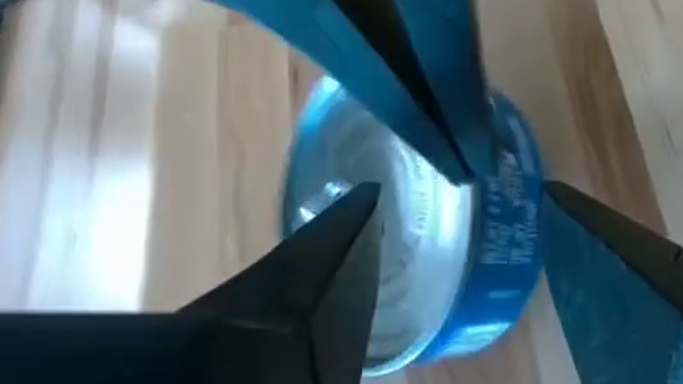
Is the blue-labelled tuna tin at pixel <459, 236> higher or lower than the gripper's aim point in the wrist camera, and by what distance (m)?
Down 0.012 meters.

Please estimate how far the blue-labelled tuna tin at pixel <459, 236> lies ahead of the gripper tips along its pointing axis. Measure in m.
0.008 meters.

Is the blue label at pixel <504, 244> to your left, gripper-wise?
Nope.

Along the tool's pointing axis, how far past the tip is the blue label at pixel <504, 244> (m)?
0.011 meters.

